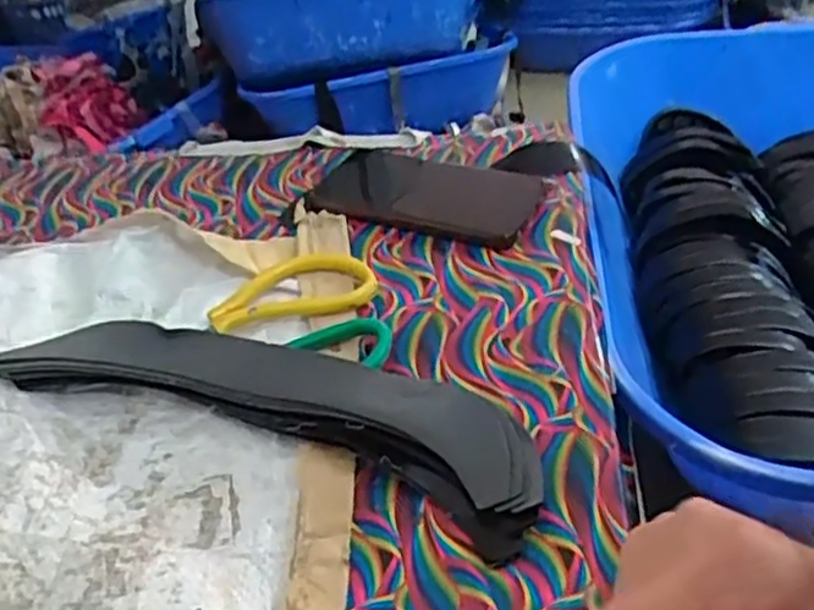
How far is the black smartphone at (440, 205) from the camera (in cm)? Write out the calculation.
Edges: (324, 177), (534, 216)
Real span parallel to the image plane ≈ 15.6 cm
Span in pixels = √((534 − 324)² + (216 − 177)²) = 214 px
Focal length ≈ 800 px
Distance = focal length × real span ÷ span in pixels = 800 × 15.6 ÷ 214 = 58.3 cm
